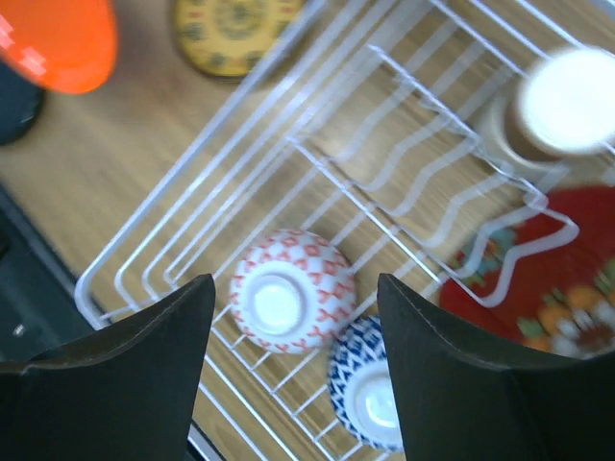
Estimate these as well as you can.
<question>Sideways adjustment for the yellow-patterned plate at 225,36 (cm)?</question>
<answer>Left 7.9 cm.</answer>
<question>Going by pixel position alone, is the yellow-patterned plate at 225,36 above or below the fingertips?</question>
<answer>Above.</answer>
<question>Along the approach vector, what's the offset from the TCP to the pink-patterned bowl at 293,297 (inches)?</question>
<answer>2.8 in.</answer>
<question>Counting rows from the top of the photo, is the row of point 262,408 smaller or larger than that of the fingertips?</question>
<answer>Larger.</answer>
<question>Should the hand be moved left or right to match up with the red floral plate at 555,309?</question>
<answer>Right.</answer>
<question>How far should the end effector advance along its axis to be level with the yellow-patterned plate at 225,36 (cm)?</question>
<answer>32.5 cm.</answer>
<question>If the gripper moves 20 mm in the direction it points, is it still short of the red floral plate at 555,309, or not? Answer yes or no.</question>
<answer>Yes.</answer>
